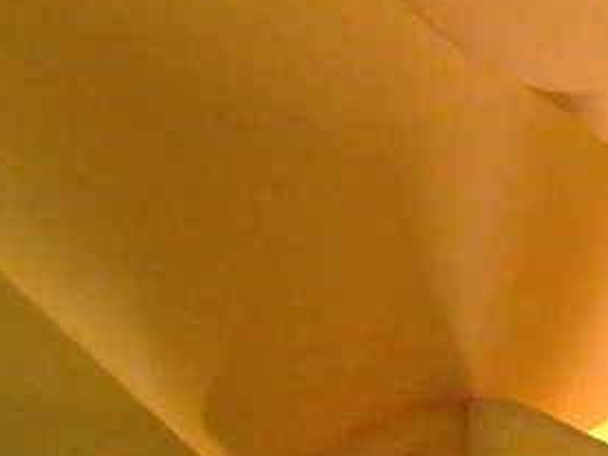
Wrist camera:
- point x=53, y=362 vs point x=600, y=399 nearer camera: point x=53, y=362
- point x=417, y=309 distance from point x=291, y=428: 1.6 cm
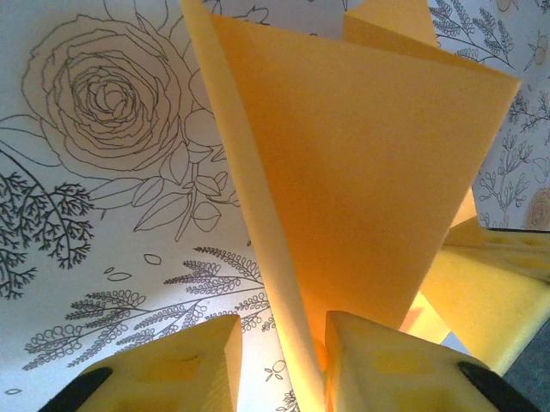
- point x=516, y=202 vs point x=491, y=293 nearer camera: point x=491, y=293
- point x=491, y=293 distance from point x=99, y=335: 11.7 cm
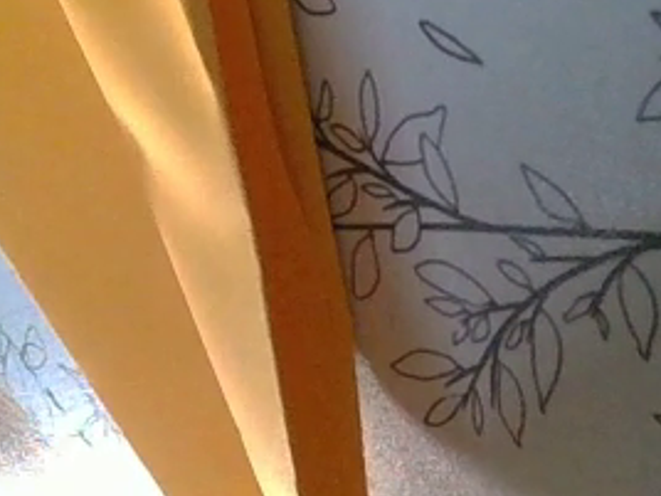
- point x=55, y=294 vs point x=275, y=280 nearer camera: point x=275, y=280
- point x=368, y=183 distance from point x=55, y=294: 5.3 cm
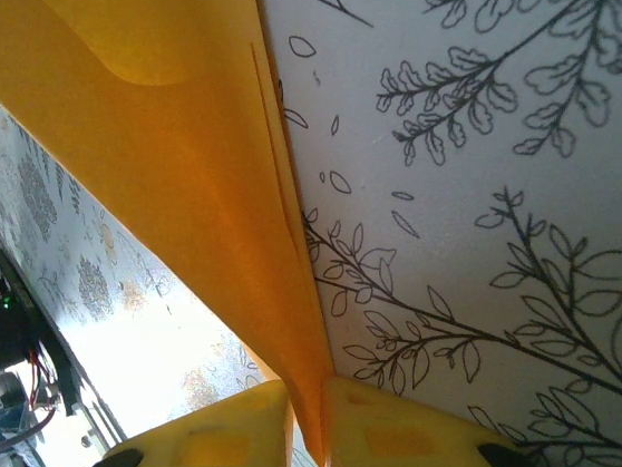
- point x=388, y=393 vs point x=151, y=358 nearer camera: point x=388, y=393
- point x=388, y=393 distance from point x=588, y=315: 3.9 cm
